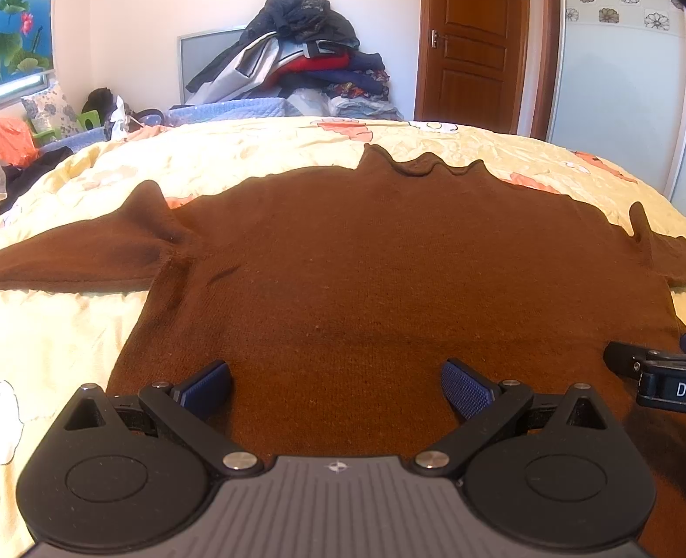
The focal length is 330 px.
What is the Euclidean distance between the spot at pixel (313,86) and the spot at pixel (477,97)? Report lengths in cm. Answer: 128.7 centimetres
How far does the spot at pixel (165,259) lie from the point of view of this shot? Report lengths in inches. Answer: 7.5 inches
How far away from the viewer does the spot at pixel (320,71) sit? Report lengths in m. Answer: 1.613 metres
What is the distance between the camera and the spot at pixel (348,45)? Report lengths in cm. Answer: 151.8 centimetres
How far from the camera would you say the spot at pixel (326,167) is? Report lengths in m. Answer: 0.338 metres
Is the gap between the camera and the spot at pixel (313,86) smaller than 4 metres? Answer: yes
